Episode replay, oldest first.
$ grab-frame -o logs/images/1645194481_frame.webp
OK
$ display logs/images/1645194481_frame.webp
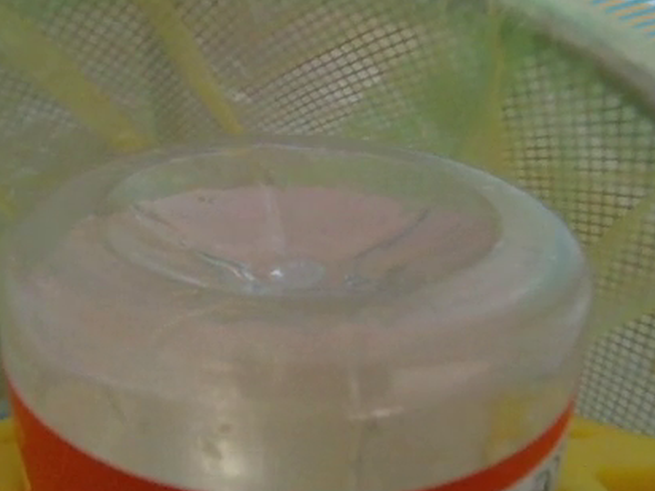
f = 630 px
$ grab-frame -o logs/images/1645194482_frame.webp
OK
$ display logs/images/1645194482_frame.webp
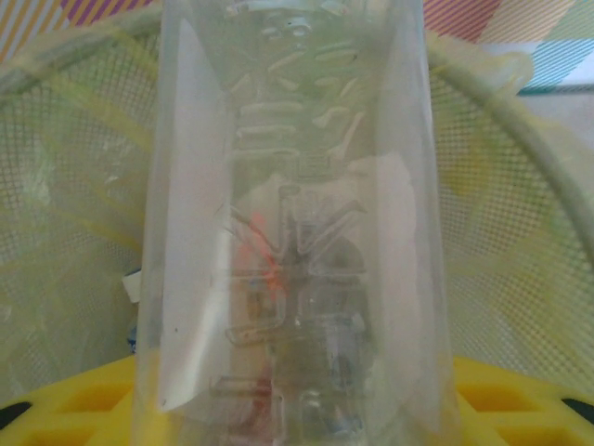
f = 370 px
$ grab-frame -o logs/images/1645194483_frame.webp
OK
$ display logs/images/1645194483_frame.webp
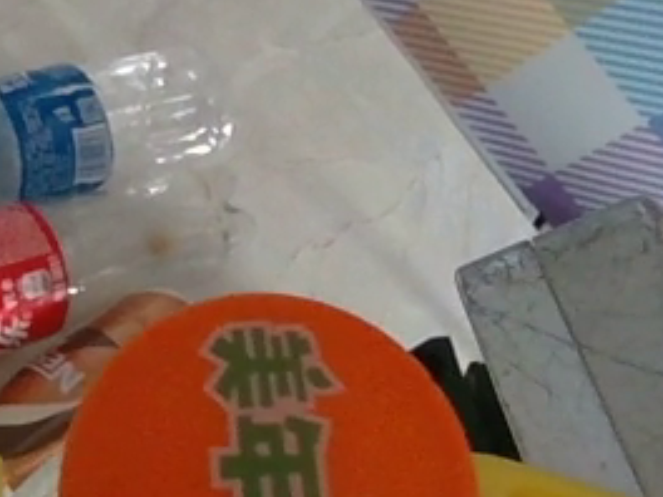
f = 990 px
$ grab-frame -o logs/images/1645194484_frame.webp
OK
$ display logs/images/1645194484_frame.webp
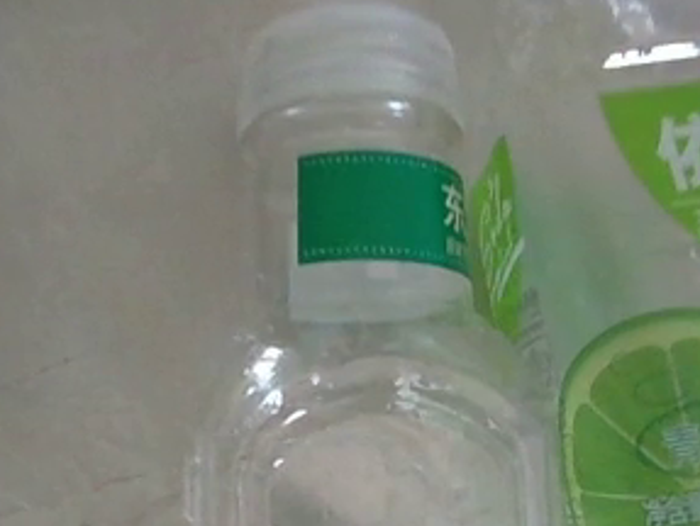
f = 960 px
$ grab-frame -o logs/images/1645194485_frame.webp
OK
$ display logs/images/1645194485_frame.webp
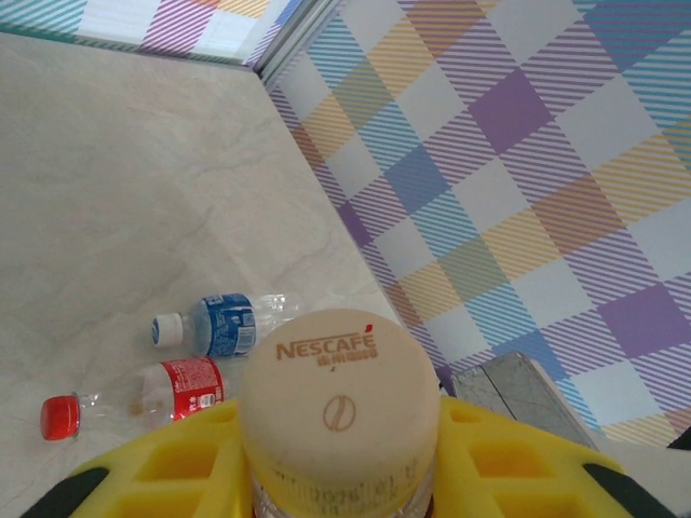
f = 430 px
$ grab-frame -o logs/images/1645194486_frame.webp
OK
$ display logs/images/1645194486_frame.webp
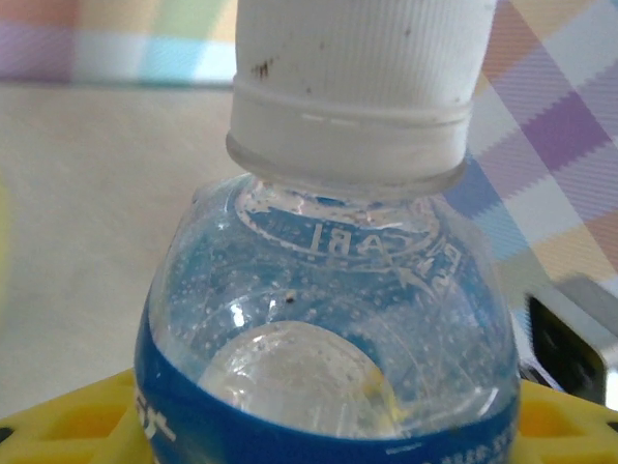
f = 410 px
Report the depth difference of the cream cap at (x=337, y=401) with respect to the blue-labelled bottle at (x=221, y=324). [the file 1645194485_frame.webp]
-33.7 cm.
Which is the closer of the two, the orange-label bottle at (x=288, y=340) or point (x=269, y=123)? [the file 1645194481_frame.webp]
The orange-label bottle at (x=288, y=340).
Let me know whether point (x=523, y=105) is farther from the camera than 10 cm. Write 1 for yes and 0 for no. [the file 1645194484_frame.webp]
1
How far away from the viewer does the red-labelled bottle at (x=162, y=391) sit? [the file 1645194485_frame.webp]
34.0 cm.
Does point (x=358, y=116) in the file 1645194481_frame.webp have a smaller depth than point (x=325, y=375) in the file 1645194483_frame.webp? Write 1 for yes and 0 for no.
0
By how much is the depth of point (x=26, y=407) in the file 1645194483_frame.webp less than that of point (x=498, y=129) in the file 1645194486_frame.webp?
28.0 cm.
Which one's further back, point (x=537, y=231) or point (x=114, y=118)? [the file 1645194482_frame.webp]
Point (x=114, y=118).
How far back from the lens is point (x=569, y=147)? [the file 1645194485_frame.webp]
58.0 cm.
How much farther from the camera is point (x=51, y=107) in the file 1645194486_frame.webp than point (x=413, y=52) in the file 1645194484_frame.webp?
33.0 cm.
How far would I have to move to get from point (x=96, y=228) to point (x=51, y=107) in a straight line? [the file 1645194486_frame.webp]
17.3 cm.
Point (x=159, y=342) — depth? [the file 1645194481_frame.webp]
6.2 cm.
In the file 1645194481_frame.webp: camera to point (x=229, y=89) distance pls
17.1 cm.
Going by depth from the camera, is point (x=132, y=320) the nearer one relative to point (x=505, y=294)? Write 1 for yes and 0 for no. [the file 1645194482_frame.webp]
0
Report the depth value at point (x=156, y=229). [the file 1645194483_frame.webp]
52.3 cm.
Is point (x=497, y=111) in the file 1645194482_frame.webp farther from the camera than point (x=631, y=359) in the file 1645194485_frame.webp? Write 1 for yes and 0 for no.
0
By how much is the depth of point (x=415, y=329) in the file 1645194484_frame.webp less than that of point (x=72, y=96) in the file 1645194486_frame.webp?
34.7 cm.
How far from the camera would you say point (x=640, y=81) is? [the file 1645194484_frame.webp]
15.6 cm.
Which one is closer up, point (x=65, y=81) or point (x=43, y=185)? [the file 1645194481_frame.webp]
Point (x=65, y=81).
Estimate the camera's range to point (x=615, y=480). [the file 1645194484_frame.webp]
14.5 cm.
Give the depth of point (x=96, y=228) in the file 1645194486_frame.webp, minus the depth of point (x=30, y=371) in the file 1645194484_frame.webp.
27.7 cm.
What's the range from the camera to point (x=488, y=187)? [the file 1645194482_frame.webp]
17.1 cm.
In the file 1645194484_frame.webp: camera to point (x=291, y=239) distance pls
15.9 cm.
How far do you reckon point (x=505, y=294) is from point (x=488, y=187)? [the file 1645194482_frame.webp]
5.2 cm.
